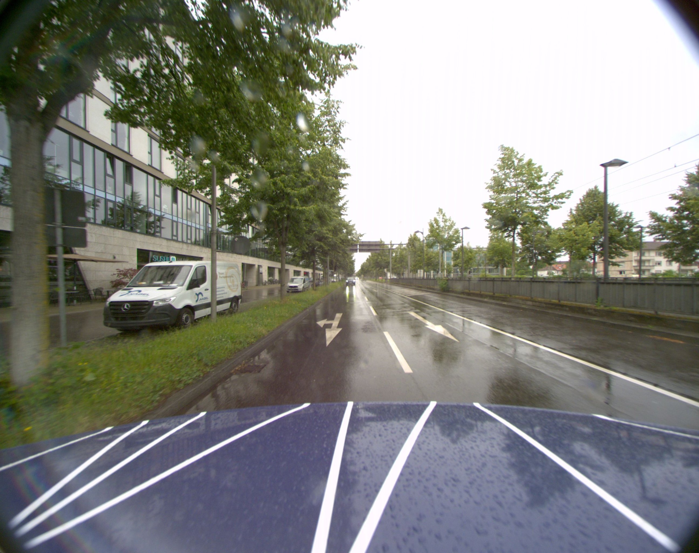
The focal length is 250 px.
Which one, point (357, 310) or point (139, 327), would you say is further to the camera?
point (357, 310)

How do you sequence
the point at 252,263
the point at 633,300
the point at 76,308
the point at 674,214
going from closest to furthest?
the point at 633,300 < the point at 76,308 < the point at 674,214 < the point at 252,263

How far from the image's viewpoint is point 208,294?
889cm

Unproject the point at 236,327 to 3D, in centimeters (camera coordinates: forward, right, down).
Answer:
(718, -334, 141)

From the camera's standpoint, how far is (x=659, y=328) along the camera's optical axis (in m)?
5.95

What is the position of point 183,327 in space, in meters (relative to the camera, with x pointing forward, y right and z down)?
(7.55, -5.14, 1.48)

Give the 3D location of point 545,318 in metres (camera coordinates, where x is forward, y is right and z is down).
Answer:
(8.71, 6.91, 1.38)

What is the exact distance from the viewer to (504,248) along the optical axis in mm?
30799

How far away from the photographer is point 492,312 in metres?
13.5

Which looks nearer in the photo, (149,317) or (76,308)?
(149,317)

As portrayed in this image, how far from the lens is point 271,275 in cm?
5037

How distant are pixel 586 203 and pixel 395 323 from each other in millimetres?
38017

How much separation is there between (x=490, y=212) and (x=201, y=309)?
14.1 m

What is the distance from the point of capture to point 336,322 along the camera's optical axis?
929 centimetres

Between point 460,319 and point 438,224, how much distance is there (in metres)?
14.9

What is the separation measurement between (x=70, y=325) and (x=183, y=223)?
17.7 metres

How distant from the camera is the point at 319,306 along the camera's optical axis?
46.9 ft

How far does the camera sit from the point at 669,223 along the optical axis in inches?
945

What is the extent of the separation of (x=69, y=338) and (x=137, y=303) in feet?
8.92

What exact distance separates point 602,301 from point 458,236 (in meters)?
14.7

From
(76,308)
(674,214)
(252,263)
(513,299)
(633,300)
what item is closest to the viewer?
(633,300)

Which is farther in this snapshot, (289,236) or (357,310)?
(289,236)

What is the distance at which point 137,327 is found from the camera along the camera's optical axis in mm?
6687
